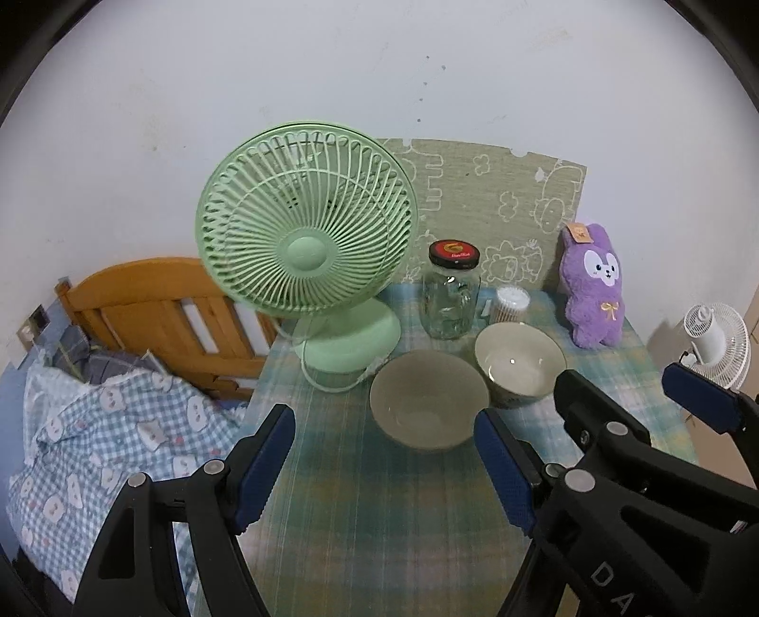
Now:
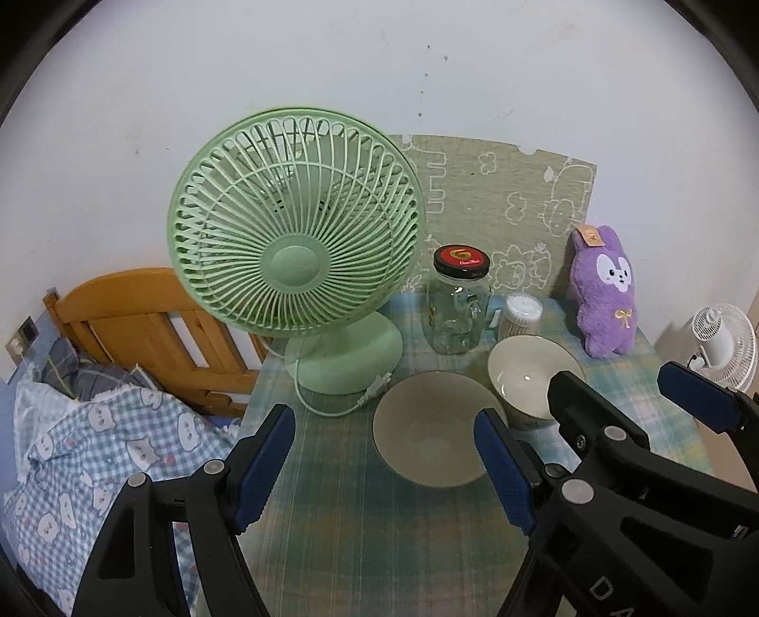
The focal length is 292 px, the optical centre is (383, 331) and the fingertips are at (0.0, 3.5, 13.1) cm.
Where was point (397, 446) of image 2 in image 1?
[391, 417]
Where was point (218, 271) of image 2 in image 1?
[240, 257]
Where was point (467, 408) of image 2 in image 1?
[456, 386]
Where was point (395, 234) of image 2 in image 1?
[391, 229]
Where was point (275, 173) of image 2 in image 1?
[291, 177]
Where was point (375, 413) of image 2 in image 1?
[372, 387]
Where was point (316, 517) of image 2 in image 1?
[317, 480]
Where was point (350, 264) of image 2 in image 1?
[353, 253]
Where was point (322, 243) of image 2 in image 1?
[330, 235]
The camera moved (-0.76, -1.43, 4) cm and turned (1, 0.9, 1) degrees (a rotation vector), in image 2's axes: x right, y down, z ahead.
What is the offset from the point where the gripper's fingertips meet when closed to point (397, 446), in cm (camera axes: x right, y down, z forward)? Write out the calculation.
In image 1: (391, 417)
Lens distortion: too large to triangulate
Estimated depth ~ 26.3 cm
Right of the camera ~ 1.4 cm
Down from the camera ~ 11.0 cm
From the fingertips = (right, down, depth) - fingertips = (1.4, 11.0, 26.3) - (0.0, 3.5, 13.1) = (1.4, 7.5, 13.2) cm
Between the fingers? no
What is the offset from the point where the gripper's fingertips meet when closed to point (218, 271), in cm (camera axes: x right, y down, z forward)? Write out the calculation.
In image 1: (240, 257)
Lens distortion: too large to triangulate
Estimated depth ~ 19.5 cm
Right of the camera ~ -12.6 cm
Down from the camera ~ -4.6 cm
From the fingertips = (right, down, depth) - fingertips = (-12.6, -4.6, 19.5) - (0.0, 3.5, 13.1) = (-12.6, -8.1, 6.4) cm
Between the fingers? no
